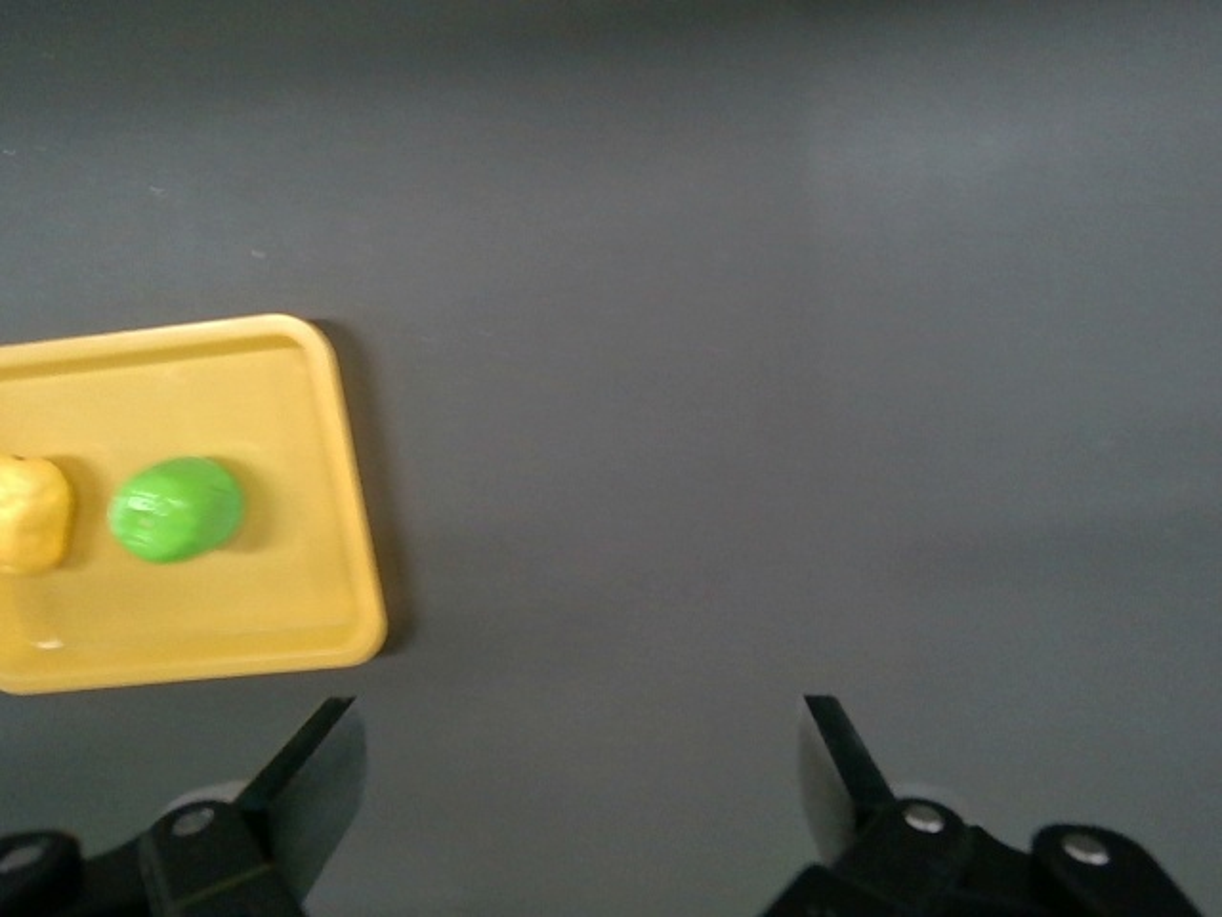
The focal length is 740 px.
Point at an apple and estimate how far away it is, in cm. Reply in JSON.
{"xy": [176, 511], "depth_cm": 50.3}
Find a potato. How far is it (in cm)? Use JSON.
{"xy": [27, 514], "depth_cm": 53.3}
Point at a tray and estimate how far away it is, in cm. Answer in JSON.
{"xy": [285, 631], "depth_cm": 58.3}
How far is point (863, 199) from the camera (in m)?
0.51
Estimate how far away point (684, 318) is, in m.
0.53
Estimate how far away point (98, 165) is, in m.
0.52
